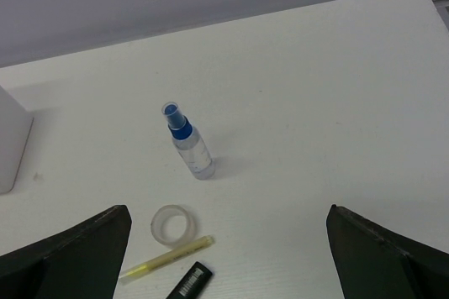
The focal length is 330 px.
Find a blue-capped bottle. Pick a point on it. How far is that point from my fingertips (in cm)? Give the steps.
Where the fingertips would meet: at (225, 213), depth ≈ 14.9 cm
Blue-capped bottle: at (190, 146), depth ≈ 36.4 cm
Ahead = object depth − fingertip depth = 36.4 − 14.9 = 21.5 cm
Right of the fingertips ≈ -3.9 cm
Down from the fingertips ≈ -4.3 cm
Distance = √(ahead² + right² + down²) = √(21.5² + (-3.9)² + (-4.3)²) = 22.3 cm
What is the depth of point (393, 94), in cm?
43.5
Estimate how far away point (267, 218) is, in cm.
38.9
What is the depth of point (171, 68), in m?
0.54
